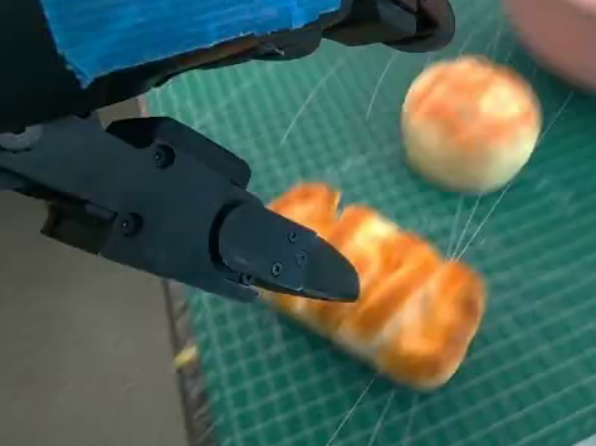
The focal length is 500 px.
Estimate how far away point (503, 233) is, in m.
0.269
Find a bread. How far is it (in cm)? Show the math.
Pixel: (411, 322)
Edges: (331, 340), (398, 229)
Size in pixels = sqrt((398 - 331)^2 + (340 - 229)^2) = 130 px
Physical size: about 5.8 cm
Distance from the camera = focal length * physical size / size in pixels = 500 * 5.8 / 130 = 22.3 cm
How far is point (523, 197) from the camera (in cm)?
28.2
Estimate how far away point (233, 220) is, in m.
0.095
